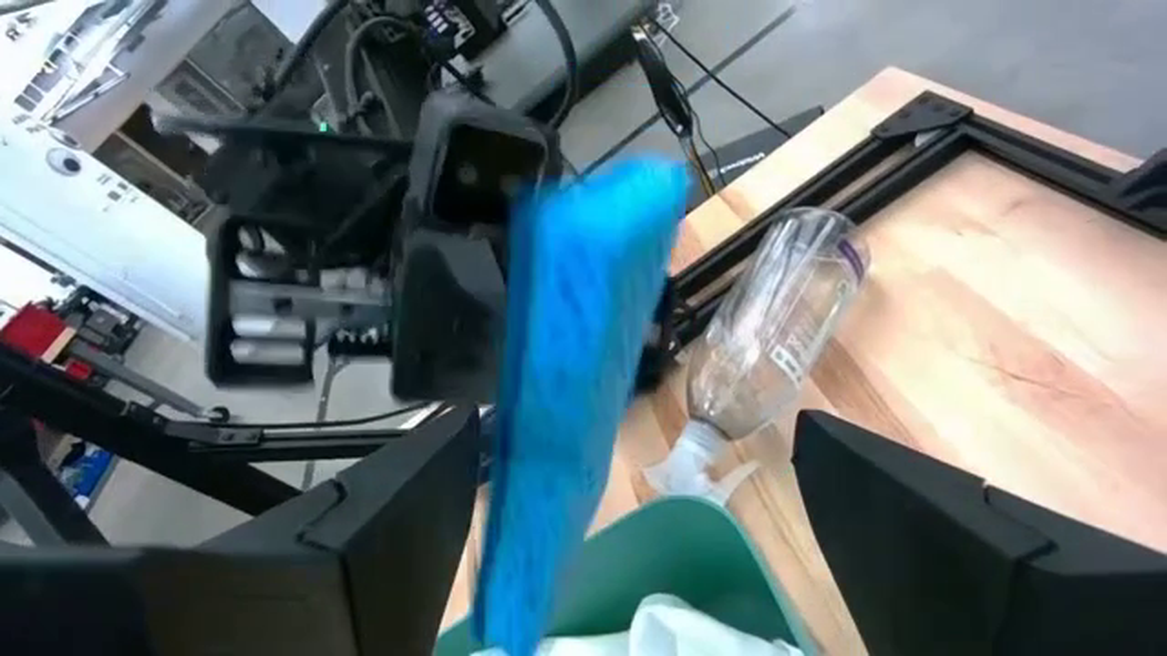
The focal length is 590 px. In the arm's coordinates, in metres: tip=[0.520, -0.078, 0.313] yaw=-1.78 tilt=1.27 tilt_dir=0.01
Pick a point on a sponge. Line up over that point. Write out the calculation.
Sponge: at (566, 392)
Where the gripper would land: (639, 429)
Gap right in the picture: about -0.007 m
Gap up in the picture: about 0.003 m
Picture right, in the arm's axes = (cos(yaw), sin(yaw)) = (cos(-1.78), sin(-1.78)) = (-0.208, -0.978)
Picture up, in the arm's axes = (-sin(yaw), cos(yaw)) = (0.978, -0.208)
Move = gap right * picture right + gap up * picture up = -0.007 * (-0.208, -0.978) + 0.003 * (0.978, -0.208) = (0.004, 0.006) m
New position = tip + move = (0.520, -0.078) + (0.004, 0.006) = (0.524, -0.072) m
Length of the move = sqrt(0.004^2 + 0.006^2) = 0.007 m
Already lined up (within 0.02 m)? 0.007 < 0.02, so yes
